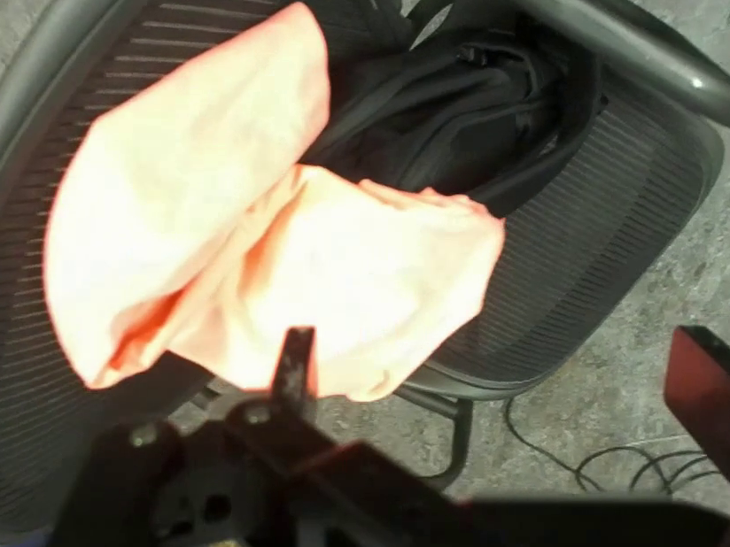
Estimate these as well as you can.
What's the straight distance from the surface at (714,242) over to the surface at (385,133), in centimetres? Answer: 111.0 centimetres
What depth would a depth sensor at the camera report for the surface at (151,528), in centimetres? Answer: 9.0 centimetres
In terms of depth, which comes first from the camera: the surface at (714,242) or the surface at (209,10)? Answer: The surface at (209,10)
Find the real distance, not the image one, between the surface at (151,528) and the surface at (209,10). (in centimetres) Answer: 28.3 centimetres
